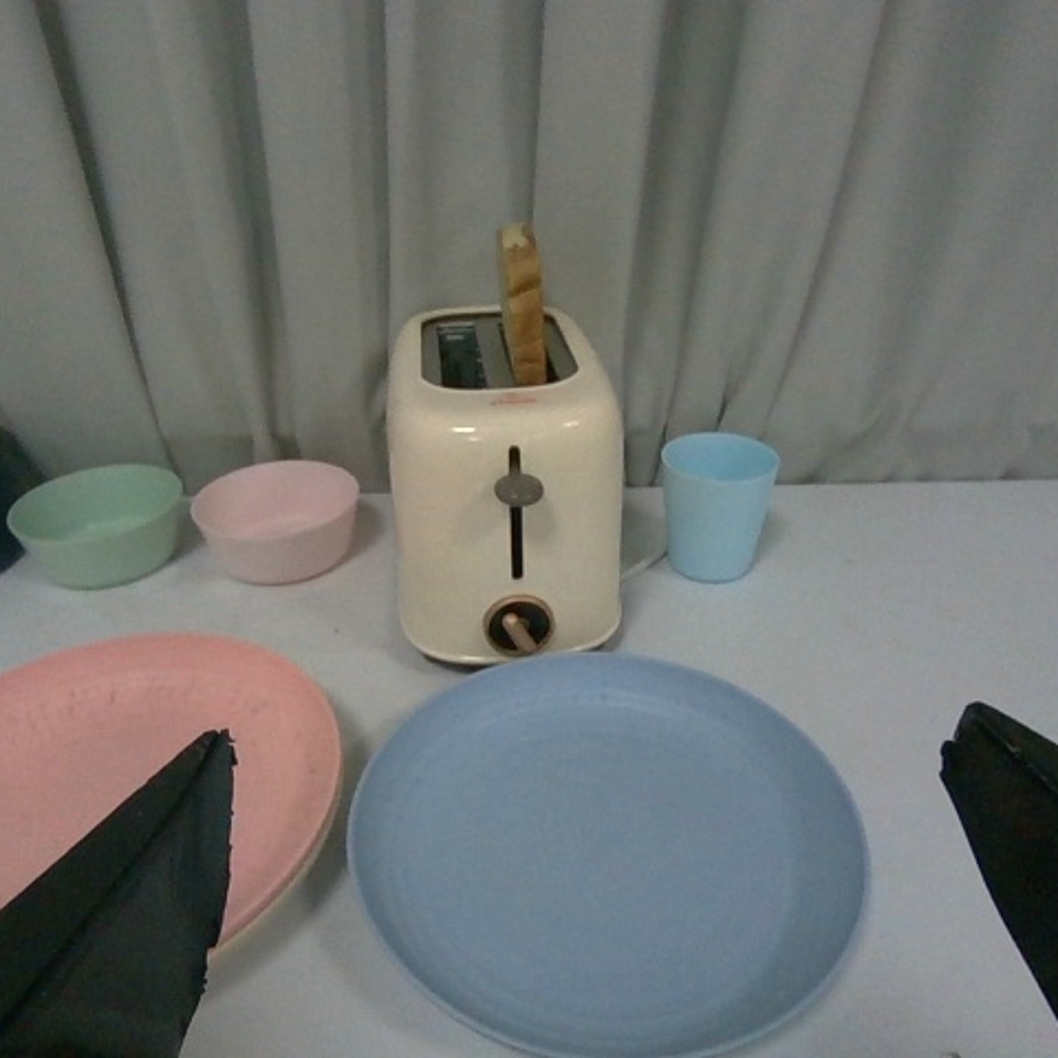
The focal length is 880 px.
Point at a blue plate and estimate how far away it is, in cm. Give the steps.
Pixel: (607, 854)
Edge pixels: (349, 856), (865, 856)
Size in pixels = 865 - 349 = 516 px
Real size: about 22.0 cm
Distance = focal length * real size / size in pixels = 880 * 22.0 / 516 = 37.5 cm
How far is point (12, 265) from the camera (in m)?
0.605
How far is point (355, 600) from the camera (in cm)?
60.1
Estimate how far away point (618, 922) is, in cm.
37.1
